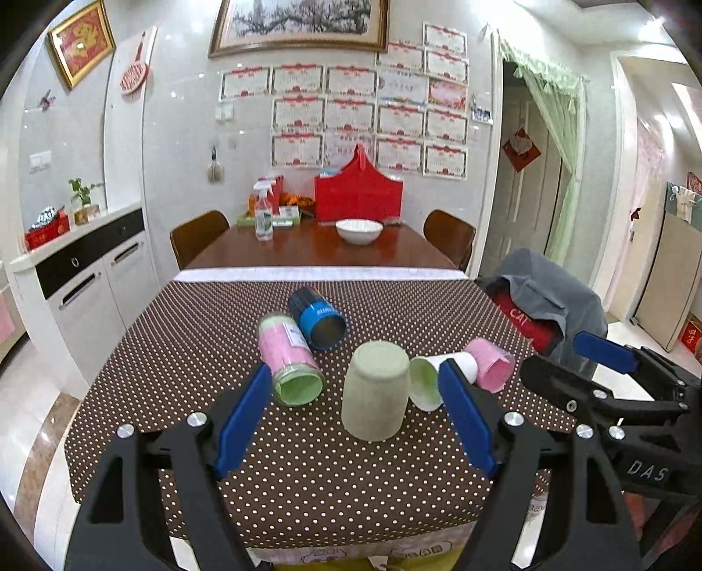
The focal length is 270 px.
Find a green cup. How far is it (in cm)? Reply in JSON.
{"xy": [375, 391], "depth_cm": 25.6}
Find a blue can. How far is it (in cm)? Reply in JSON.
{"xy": [318, 319], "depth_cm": 40.5}
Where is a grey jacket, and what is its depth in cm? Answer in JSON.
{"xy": [549, 286], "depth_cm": 67.5}
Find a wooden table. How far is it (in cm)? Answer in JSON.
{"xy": [307, 251], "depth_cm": 84.8}
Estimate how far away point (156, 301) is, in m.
0.51
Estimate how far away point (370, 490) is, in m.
0.23
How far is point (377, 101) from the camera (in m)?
1.16
